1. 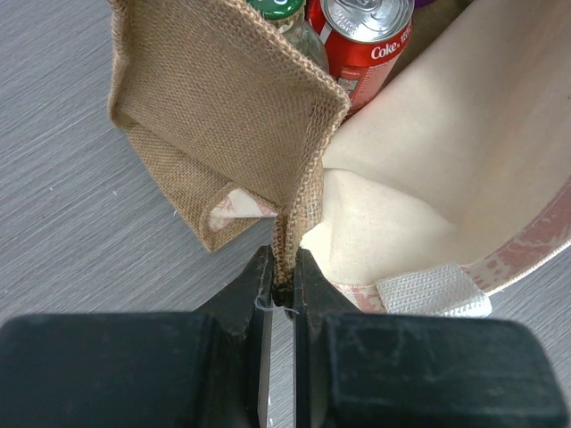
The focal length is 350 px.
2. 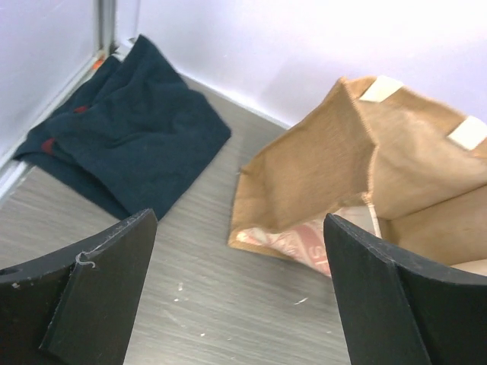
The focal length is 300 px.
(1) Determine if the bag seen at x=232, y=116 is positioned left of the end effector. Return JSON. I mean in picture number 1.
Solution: {"estimate": true}
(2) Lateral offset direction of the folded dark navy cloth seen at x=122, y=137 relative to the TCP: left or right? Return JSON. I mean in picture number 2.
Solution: {"estimate": "left"}
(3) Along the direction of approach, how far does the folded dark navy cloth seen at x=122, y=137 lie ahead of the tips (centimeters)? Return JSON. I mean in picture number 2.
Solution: {"estimate_cm": 23.6}
